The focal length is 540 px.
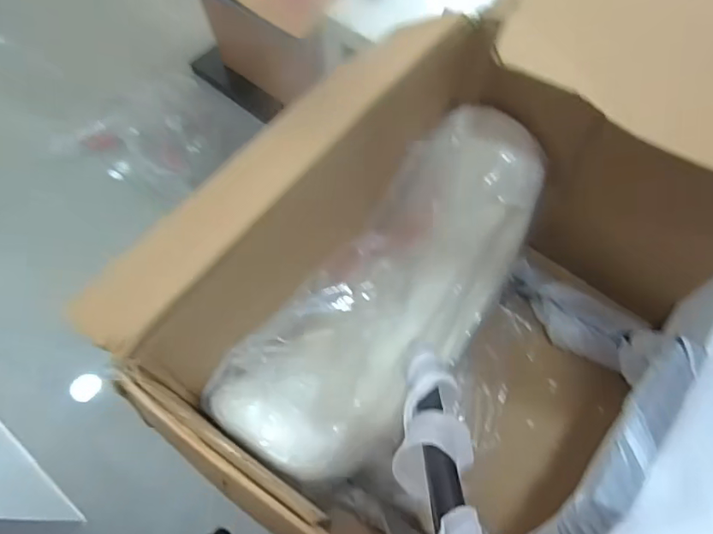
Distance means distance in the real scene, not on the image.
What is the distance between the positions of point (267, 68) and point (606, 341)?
4.334 ft

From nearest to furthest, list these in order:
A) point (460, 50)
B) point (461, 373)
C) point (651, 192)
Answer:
point (460, 50)
point (651, 192)
point (461, 373)

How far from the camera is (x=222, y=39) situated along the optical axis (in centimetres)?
179.2

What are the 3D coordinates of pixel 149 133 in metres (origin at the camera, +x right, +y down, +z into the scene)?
(-0.667, -0.430, 1.710)

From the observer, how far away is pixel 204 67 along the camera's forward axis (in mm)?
2040

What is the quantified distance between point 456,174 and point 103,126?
154.4 centimetres

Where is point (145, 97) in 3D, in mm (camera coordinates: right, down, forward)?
(-771, -615, 1936)

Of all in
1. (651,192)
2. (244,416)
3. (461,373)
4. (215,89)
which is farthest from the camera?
(215,89)

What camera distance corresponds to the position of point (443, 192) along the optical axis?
76.9cm

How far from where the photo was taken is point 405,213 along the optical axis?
793 mm

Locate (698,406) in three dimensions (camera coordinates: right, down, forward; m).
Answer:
(0.348, 0.143, 0.562)

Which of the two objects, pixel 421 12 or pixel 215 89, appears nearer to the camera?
pixel 421 12

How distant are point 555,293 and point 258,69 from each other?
129.4cm

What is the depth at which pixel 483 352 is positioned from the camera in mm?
871

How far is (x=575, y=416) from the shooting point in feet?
2.647

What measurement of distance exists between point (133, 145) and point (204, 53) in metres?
0.548

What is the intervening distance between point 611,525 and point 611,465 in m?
0.055

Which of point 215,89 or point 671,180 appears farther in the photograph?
point 215,89

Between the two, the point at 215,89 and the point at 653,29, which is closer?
the point at 653,29

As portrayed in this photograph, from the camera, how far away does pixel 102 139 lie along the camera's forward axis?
1.820 m

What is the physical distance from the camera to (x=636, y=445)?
54.1 centimetres

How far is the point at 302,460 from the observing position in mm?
588

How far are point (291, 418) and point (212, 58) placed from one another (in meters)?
1.813
